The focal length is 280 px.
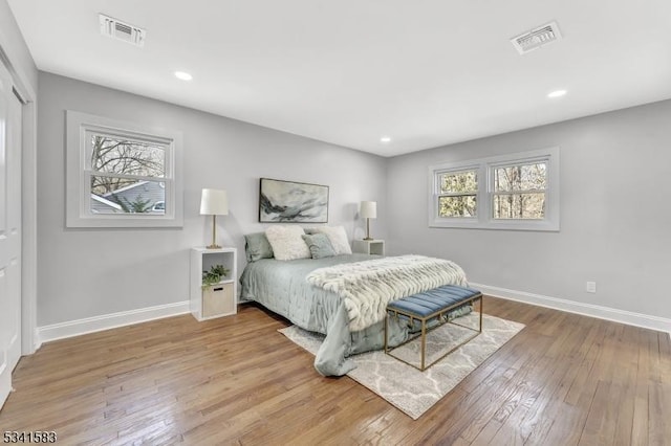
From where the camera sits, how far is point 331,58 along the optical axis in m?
2.26

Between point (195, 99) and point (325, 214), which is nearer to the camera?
point (195, 99)

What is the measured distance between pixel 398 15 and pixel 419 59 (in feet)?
1.80

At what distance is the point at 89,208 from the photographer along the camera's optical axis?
2777 millimetres

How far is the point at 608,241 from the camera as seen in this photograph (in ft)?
10.8

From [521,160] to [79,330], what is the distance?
551 cm

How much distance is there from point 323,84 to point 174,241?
93.0 inches

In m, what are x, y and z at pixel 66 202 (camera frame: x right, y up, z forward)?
(-2.50, 0.19, 2.63)

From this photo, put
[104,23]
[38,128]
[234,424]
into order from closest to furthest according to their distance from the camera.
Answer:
[234,424]
[104,23]
[38,128]

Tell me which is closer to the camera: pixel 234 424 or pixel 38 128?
pixel 234 424

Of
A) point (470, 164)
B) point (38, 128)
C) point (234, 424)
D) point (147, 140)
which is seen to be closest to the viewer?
point (234, 424)

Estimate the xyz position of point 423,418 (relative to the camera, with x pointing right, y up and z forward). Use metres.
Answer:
(0.51, -1.14, 1.64)

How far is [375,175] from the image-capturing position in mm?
5500

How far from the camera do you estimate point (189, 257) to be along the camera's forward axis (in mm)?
3328

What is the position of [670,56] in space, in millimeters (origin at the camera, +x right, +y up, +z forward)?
(2577, 1287, 2176)

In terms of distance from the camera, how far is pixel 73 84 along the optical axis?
8.73ft

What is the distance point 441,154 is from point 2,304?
521 centimetres

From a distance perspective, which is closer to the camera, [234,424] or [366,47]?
[234,424]

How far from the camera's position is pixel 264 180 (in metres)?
3.90

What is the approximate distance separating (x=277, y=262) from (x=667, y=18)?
3.68 meters

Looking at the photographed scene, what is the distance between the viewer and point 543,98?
2945mm

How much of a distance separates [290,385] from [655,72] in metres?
3.91

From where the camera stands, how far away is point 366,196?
533 cm
